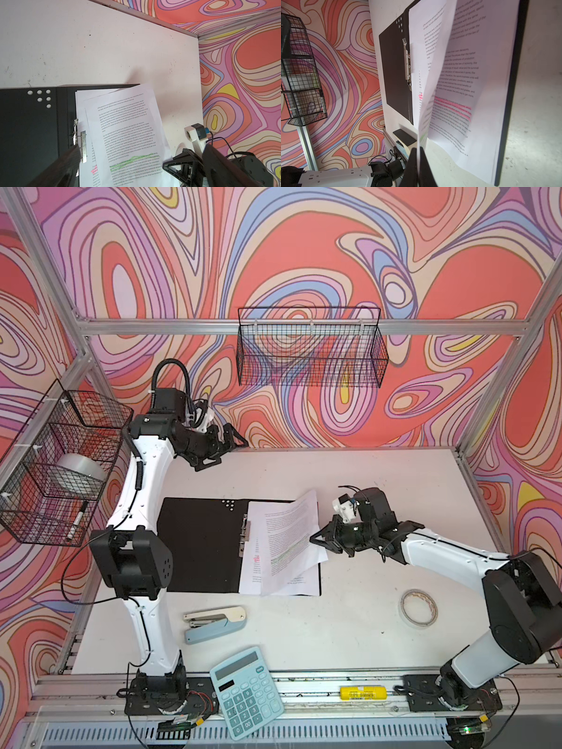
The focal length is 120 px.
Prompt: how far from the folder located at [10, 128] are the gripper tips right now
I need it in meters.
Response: 0.279 metres

